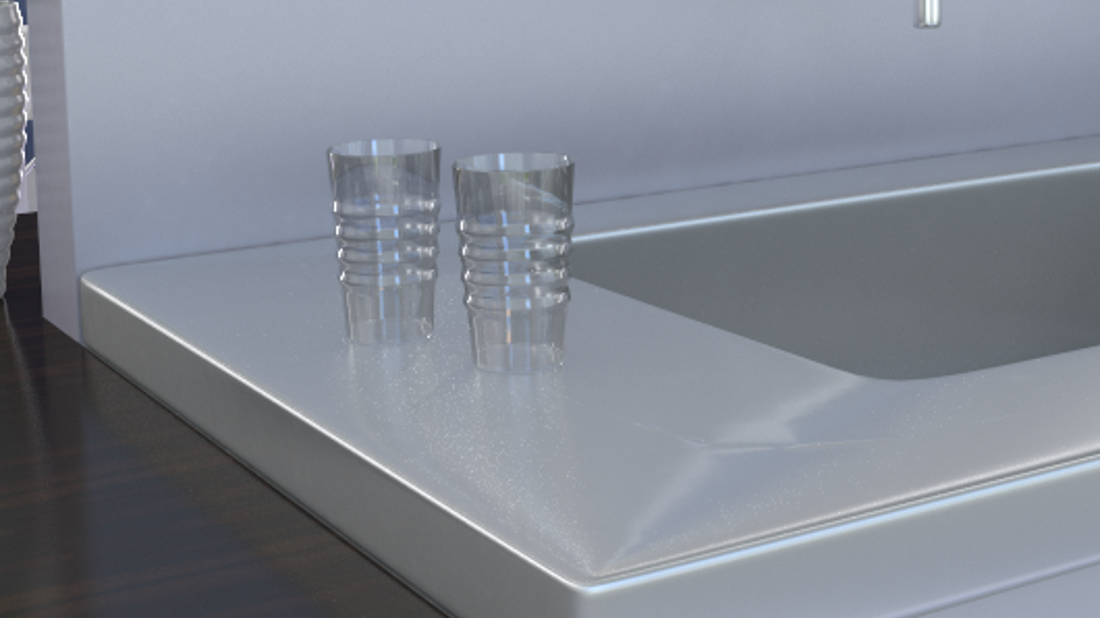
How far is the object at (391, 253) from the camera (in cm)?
114.3
